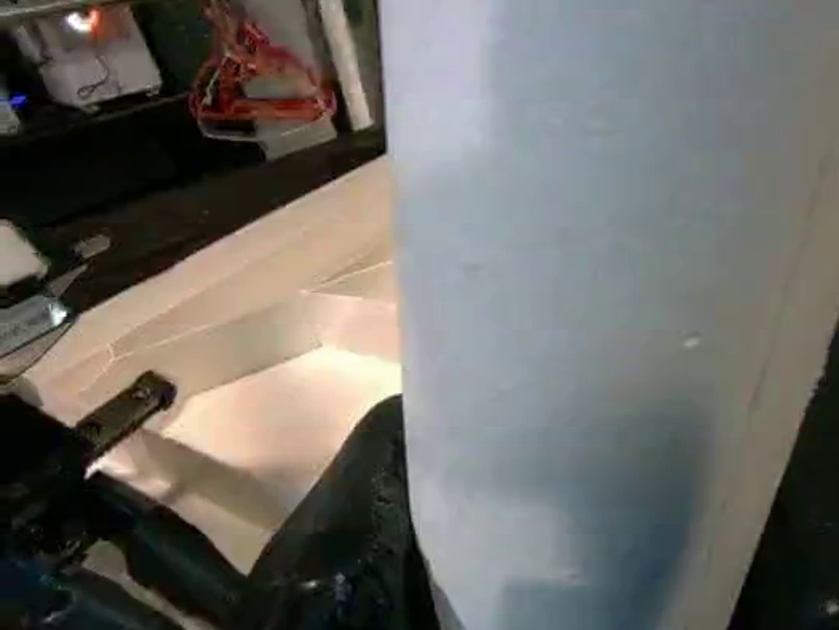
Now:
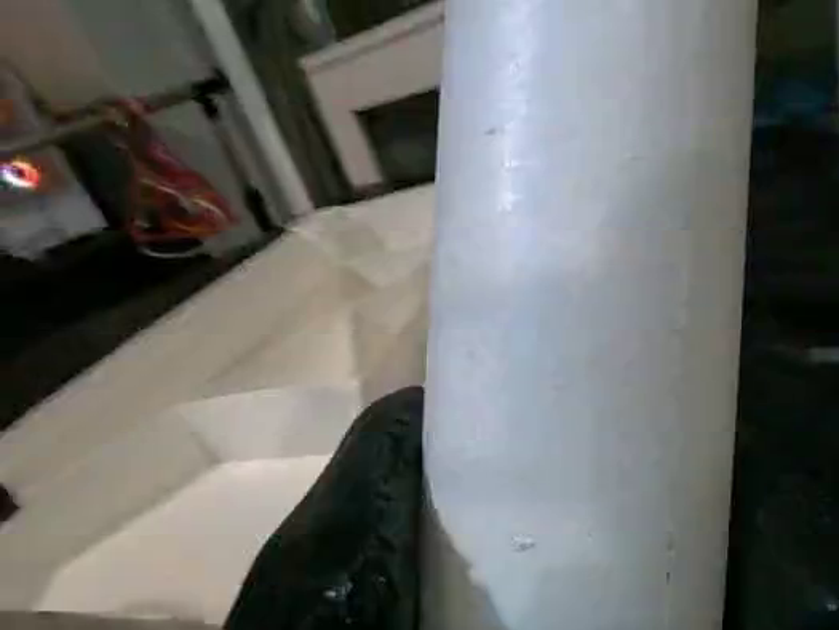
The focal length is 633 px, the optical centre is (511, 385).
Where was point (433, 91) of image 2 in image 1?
hidden
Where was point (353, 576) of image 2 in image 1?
on the gripper
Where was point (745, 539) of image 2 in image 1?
on the gripper
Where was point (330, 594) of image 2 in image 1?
on the gripper
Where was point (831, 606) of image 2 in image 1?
on the gripper
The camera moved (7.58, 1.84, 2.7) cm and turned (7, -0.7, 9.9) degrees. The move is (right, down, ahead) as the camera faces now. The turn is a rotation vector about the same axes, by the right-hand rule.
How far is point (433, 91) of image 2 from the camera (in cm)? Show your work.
Same point in image 1: hidden, so can't triangulate
Estimated depth ≈ 71.2 cm
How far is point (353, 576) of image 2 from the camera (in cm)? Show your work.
Same point in image 1: it moves with the camera, so can't triangulate
Estimated depth ≈ 6.7 cm
